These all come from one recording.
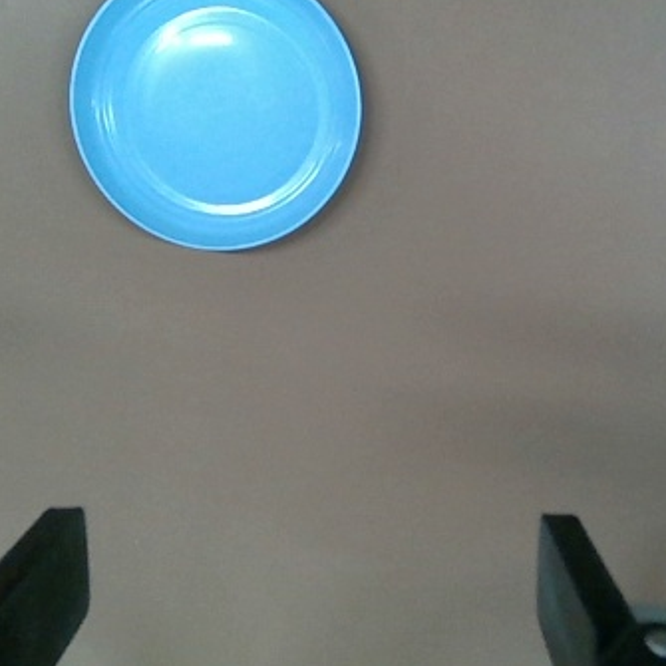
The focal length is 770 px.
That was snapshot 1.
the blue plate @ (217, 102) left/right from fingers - 3.7 inches to the left.
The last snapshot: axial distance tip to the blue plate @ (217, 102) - 15.5 inches.
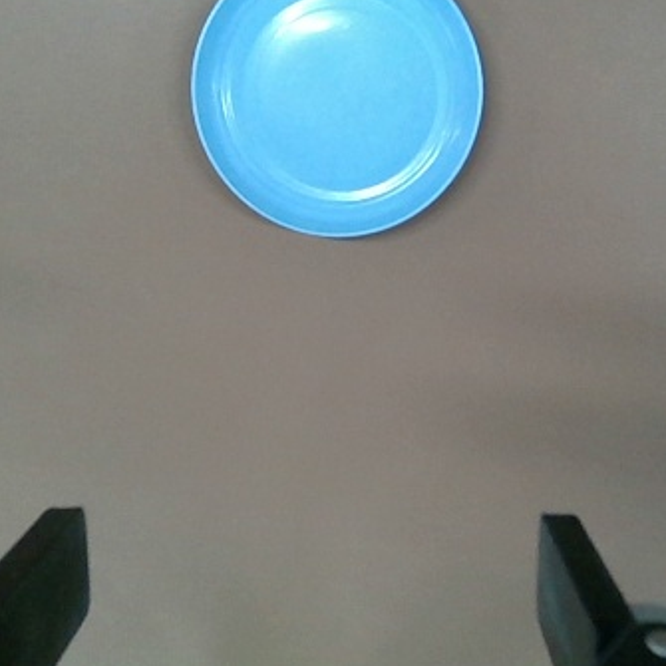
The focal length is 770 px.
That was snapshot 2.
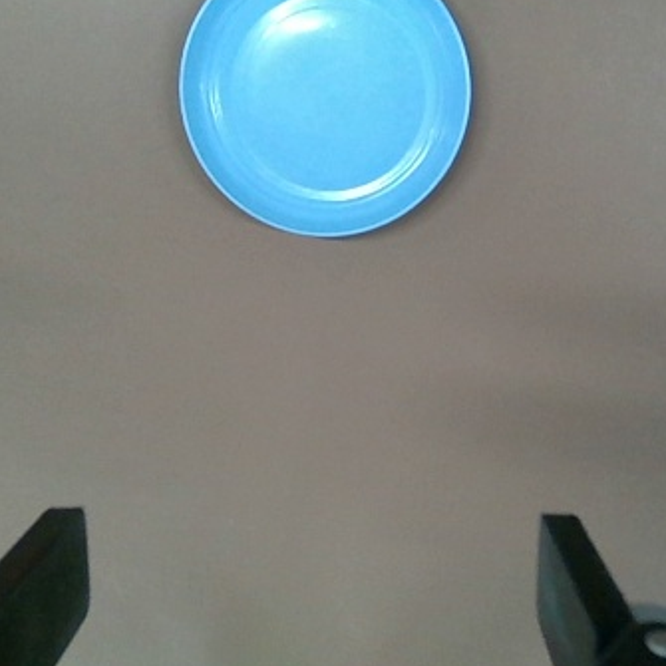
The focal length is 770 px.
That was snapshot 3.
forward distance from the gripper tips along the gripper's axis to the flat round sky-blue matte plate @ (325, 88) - 15.5 inches.
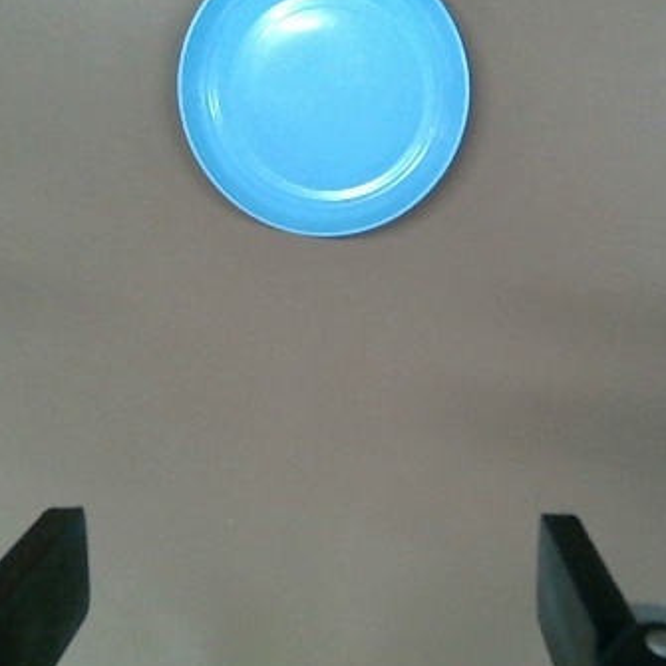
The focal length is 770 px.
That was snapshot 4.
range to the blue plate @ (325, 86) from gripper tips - 16.3 inches.
